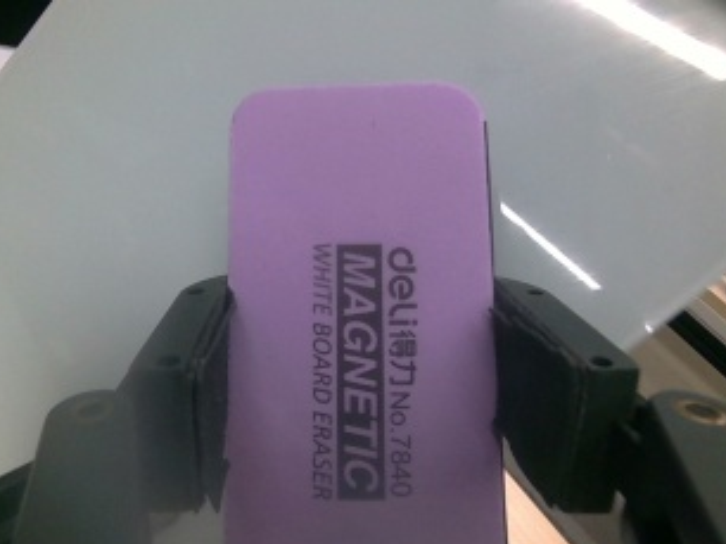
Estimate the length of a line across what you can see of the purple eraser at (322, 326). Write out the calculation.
Actual size ≈ 4.1 cm
Edge pixels: (231, 326), (489, 326)
Size in the image = 489 - 231 = 258 px
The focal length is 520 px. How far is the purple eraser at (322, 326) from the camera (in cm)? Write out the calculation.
Distance = focal length · actual size / size in the image = 520 · 4.1 / 258 = 8.3 cm
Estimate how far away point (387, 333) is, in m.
0.081
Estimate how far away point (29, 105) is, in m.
0.192
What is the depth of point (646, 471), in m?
0.062
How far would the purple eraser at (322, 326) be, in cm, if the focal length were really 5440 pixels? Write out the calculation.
Distance = focal length · actual size / size in the image = 5440 · 4.1 / 258 = 86.4 cm
